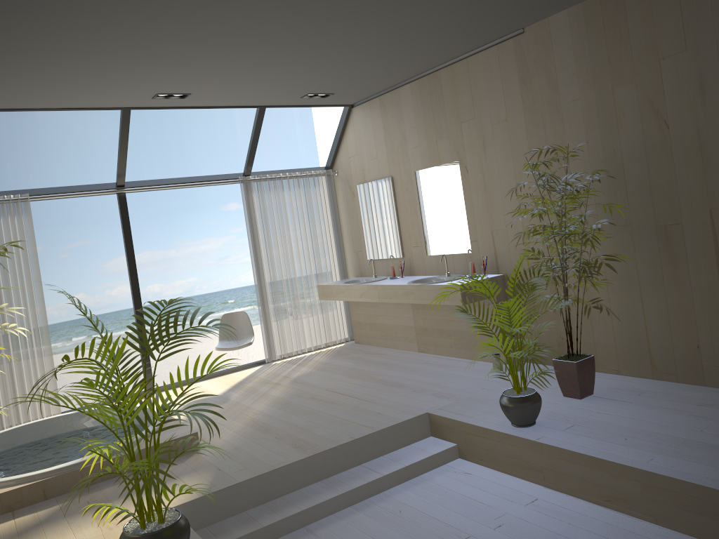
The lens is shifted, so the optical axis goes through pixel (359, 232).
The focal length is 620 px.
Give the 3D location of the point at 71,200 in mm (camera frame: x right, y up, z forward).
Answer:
(-7149, 792, 15455)

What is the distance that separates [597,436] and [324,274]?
14.0 feet

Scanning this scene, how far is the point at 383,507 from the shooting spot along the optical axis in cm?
361

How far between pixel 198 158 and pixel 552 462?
14724 millimetres

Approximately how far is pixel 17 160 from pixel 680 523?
15.7 m

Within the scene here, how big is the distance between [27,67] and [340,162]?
382 centimetres

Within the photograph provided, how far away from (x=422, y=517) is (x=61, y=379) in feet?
46.0

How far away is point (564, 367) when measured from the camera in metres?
4.25

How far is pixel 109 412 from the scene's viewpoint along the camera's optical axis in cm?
254

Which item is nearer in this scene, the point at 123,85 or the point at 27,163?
the point at 123,85

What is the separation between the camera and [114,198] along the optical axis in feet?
52.3

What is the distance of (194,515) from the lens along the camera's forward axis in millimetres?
3450

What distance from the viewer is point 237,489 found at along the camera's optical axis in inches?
142

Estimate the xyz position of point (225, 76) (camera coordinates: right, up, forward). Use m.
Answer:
(-1.10, 1.28, 5.11)

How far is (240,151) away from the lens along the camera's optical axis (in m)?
17.1

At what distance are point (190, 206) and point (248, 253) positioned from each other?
2007 millimetres

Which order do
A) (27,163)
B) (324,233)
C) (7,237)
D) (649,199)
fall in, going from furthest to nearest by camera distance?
(27,163) > (324,233) > (7,237) > (649,199)

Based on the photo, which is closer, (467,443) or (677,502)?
(677,502)

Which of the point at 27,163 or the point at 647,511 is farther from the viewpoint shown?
the point at 27,163

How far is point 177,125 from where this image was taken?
54.6ft

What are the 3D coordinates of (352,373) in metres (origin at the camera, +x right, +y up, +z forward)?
(-0.06, -1.34, 5.92)

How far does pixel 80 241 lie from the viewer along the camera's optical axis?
1549 centimetres

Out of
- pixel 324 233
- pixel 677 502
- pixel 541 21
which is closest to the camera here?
pixel 677 502
